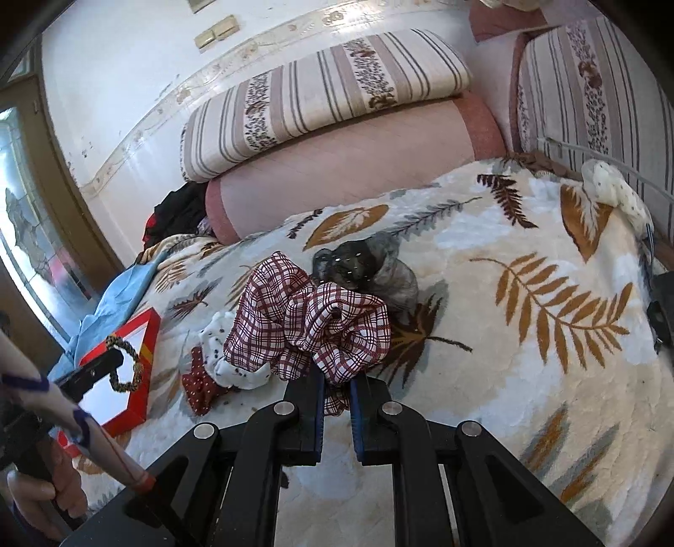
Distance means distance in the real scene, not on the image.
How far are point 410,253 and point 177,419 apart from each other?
33.9cm

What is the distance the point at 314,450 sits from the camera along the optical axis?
0.063 meters

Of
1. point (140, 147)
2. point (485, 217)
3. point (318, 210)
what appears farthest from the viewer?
point (140, 147)

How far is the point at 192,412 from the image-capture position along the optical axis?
0.755 ft

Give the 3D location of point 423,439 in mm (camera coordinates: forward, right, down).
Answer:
(59, 25, 40)

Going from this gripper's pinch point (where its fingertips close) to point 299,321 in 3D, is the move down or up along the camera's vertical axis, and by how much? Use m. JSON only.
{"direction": "up", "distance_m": 0.023}

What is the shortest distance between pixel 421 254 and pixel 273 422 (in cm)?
27.5

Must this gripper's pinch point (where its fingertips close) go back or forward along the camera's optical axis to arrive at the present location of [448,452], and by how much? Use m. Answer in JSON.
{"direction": "back", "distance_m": 0.071}

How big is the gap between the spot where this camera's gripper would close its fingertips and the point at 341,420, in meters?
0.079

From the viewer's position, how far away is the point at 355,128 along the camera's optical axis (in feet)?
1.595

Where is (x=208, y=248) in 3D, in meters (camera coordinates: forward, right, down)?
(0.660, -0.346, -0.117)

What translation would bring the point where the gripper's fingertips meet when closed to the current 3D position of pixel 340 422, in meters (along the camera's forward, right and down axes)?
(0.048, 0.005, 0.063)

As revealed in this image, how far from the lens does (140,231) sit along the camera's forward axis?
1.051 meters

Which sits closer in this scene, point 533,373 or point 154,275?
point 533,373

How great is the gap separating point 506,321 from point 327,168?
0.490 meters

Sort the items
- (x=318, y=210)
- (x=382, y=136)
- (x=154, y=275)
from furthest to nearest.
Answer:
(x=154, y=275) > (x=318, y=210) > (x=382, y=136)

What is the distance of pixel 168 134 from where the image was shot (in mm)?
735

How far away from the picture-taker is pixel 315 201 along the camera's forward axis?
57.6 centimetres

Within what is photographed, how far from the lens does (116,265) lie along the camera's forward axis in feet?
3.406

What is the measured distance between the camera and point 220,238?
68.2 centimetres

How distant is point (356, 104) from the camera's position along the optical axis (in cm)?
42.1

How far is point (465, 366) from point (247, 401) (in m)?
0.195

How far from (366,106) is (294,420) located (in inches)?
21.61

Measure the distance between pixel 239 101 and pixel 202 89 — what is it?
0.342 metres

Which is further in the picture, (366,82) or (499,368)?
(366,82)

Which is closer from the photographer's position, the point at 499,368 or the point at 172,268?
the point at 499,368

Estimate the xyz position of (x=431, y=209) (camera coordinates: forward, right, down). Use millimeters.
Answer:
(371, 154, -128)
